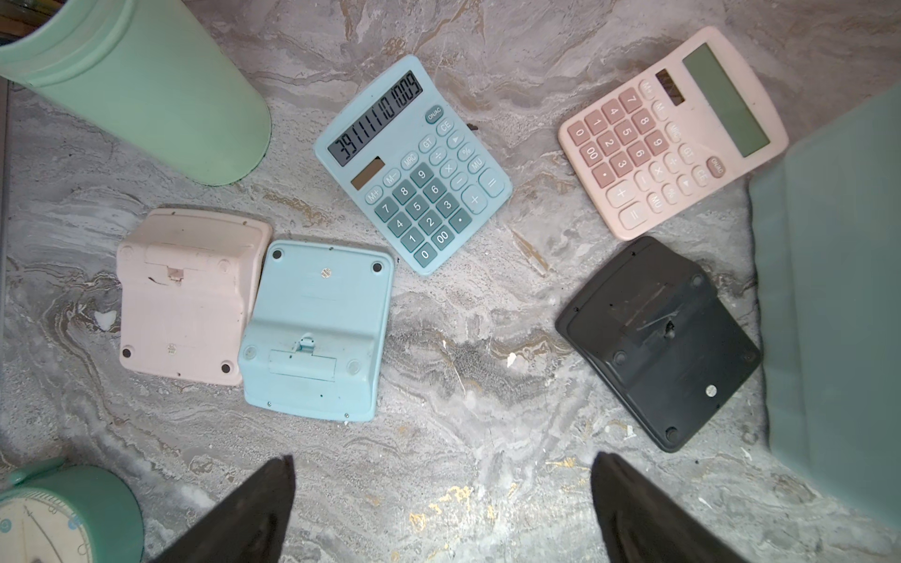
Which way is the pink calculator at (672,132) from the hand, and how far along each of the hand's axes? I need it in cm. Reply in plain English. Expressed in the hand's own frame, the displacement to the pink calculator at (672,132) is 20.0 cm right, 7.8 cm up and 23.9 cm forward.
